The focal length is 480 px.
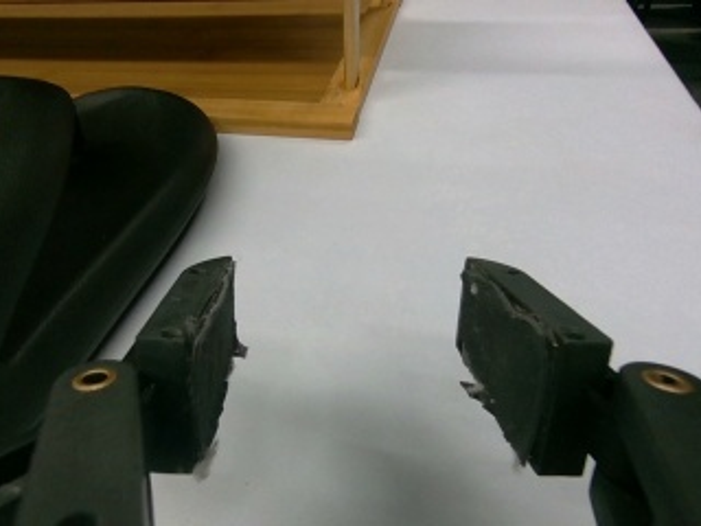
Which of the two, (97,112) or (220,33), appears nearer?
(97,112)

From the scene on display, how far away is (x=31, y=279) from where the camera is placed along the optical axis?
0.136 m

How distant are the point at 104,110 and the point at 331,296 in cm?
15.4

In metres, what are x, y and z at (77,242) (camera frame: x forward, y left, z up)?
(0.151, 0.091, 0.007)

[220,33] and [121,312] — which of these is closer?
[121,312]

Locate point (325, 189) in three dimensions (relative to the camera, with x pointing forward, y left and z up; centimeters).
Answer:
(21.0, 1.2, 3.2)

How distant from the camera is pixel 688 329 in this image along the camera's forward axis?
0.510 ft

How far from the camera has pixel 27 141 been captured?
0.135m

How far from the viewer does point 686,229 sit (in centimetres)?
18.8

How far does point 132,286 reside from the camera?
0.508 ft

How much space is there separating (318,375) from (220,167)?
12.5 centimetres

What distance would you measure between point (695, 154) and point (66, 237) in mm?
259

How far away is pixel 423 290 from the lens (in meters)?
0.168

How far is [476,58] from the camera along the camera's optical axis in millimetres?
303

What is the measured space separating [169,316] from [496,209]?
0.505 feet

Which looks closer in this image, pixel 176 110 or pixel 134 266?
pixel 134 266

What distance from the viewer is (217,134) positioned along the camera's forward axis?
24.7cm

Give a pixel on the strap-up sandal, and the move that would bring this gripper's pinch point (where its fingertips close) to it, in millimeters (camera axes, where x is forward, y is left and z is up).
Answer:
(7, 253), offset (3, 88, 9)
